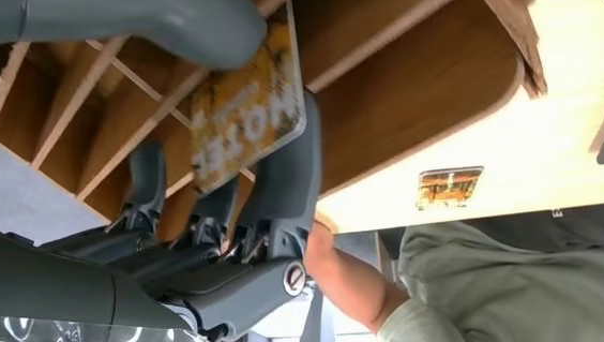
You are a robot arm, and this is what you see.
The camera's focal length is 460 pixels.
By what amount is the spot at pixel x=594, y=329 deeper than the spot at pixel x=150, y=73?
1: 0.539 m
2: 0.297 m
1
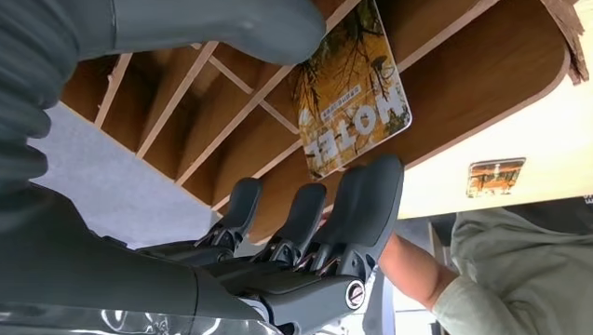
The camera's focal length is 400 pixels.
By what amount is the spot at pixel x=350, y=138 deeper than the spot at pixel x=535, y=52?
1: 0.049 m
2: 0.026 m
2
